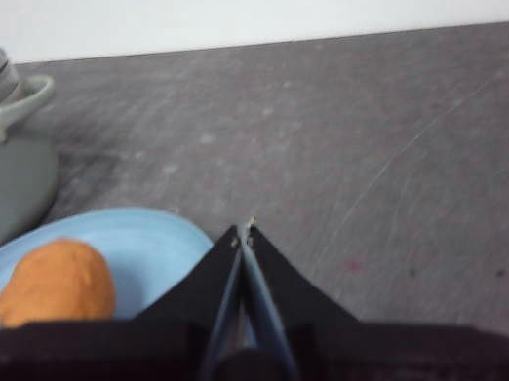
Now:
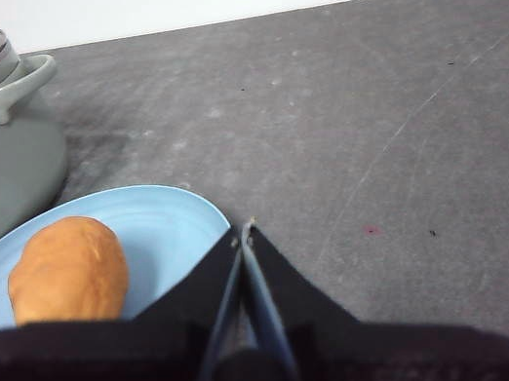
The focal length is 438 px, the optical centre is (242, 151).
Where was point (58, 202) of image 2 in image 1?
[47, 219]
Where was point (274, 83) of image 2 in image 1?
[265, 113]
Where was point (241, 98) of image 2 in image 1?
[232, 126]
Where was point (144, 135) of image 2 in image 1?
[136, 157]
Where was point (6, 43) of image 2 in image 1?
[6, 63]
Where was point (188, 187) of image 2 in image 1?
[177, 212]
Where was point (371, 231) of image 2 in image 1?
[353, 267]
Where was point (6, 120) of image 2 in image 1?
[3, 139]
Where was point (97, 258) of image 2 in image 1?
[87, 282]
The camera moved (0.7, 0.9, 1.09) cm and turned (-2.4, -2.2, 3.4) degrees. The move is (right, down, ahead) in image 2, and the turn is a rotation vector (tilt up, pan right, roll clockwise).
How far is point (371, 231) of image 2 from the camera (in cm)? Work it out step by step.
In image 1: (353, 267)
Lens distortion: small
With the camera's turn undone = (353, 267) rotated by (2.4, 2.2, -3.4) degrees = (376, 241)
Disparity in y = 241 - 231 = 10 px
Pixels from centre = 241 - 151 = 90 px
Depth = (focal length * move down - pixels from centre * move ahead) / disparity = (438 * 0.9 - 90 * 1.09) / 10 = (394.2 - 98.1) / 10 = 296.1 / 10 = 29.6 cm
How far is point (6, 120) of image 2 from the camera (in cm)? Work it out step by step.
In image 1: (3, 139)
Lens distortion: small
With the camera's turn undone = (3, 139) rotated by (2.4, 2.2, -3.4) degrees = (23, 134)
Disparity in x = 23 - 6 = 17 px
Pixels from centre = 23 - 242 = -219 px
Depth = (focal length * move right - pixels from centre * move ahead) / disparity = (438 * 0.7 - (-219) * 1.09) / 17 = (306.6 - (-238.71)) / 17 = 545.31 / 17 = 32.1 cm
